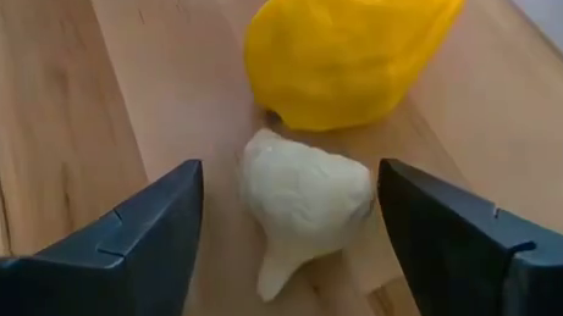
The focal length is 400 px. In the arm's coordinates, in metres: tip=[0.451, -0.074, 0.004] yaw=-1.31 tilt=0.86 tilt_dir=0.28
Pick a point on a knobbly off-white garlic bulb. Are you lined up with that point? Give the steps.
Knobbly off-white garlic bulb: pixel (305, 198)
Going straight down, the gripper lands at: (299, 176)
Offset right in the picture ≈ -0.001 m
Offset up in the picture ≈ -0.010 m
Picture right, in the arm's axes = (cos(yaw), sin(yaw)) = (cos(-1.31), sin(-1.31)) = (0.258, -0.966)
Picture up, in the arm's axes = (-sin(yaw), cos(yaw)) = (0.966, 0.258)
Move = offset right × picture right + offset up × picture up = -0.001 × (0.258, -0.966) + (-0.010) × (0.966, 0.258) = (-0.010, -0.002) m
Goal = tip + move = (0.451, -0.074) + (-0.010, -0.002) = (0.441, -0.076) m
Length of the move = √((-0.010)² + (-0.002)²) = 0.010 m
Lined up (within 0.02 m)? 0.010 < 0.02, so yes
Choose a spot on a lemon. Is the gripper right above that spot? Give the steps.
Lemon: pixel (357, 20)
Going straight down, the gripper lands at: (299, 176)
Offset right in the picture ≈ 0.012 m
Offset up in the picture ≈ 0.027 m
Picture right, in the arm's axes = (cos(yaw), sin(yaw)) = (cos(-1.31), sin(-1.31)) = (0.258, -0.966)
Picture up, in the arm's axes = (-sin(yaw), cos(yaw)) = (0.966, 0.258)
Move = offset right × picture right + offset up × picture up = 0.012 × (0.258, -0.966) + 0.027 × (0.966, 0.258) = (0.029, -0.005) m
Goal = tip + move = (0.451, -0.074) + (0.029, -0.005) = (0.480, -0.079) m
Length of the move = √(0.029² + (-0.005)²) = 0.029 m
Lined up (within 0.02 m)? 0.029 ≥ 0.02, so no
